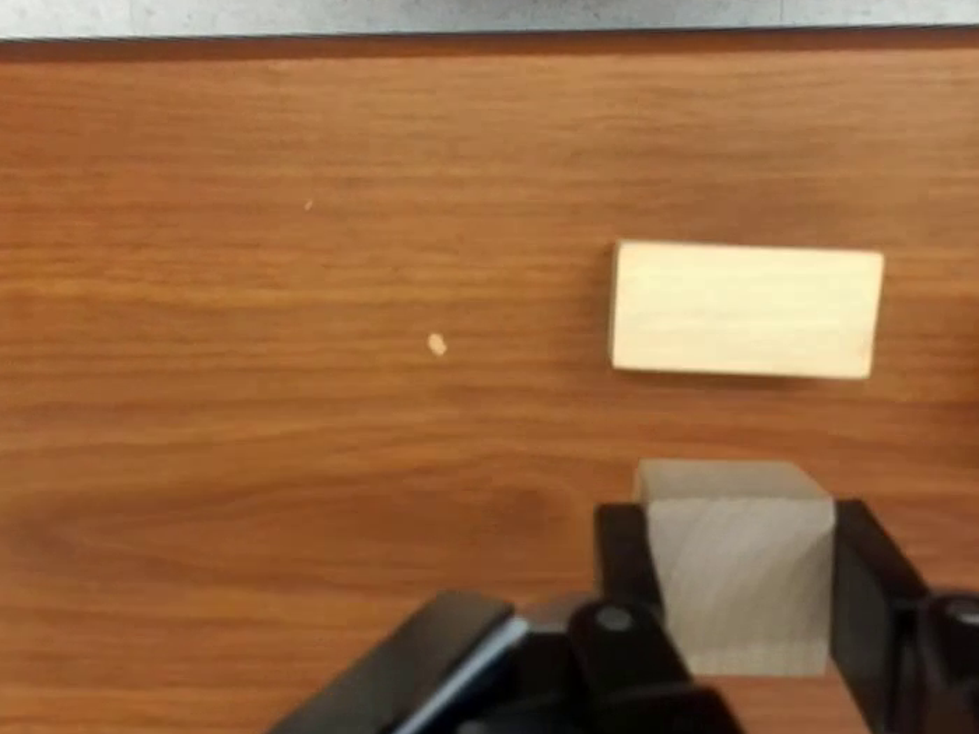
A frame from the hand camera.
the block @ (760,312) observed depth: 23.7 centimetres
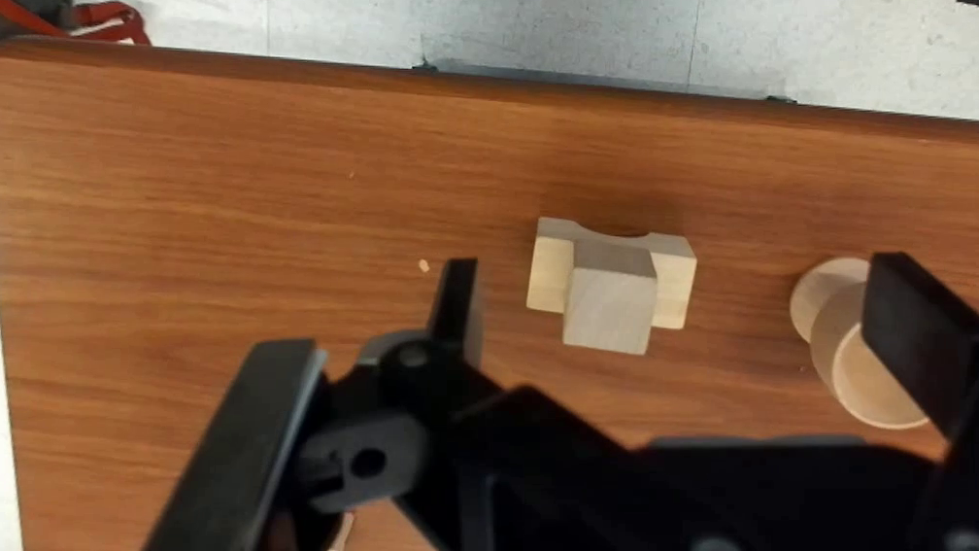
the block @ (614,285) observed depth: 22.9 centimetres
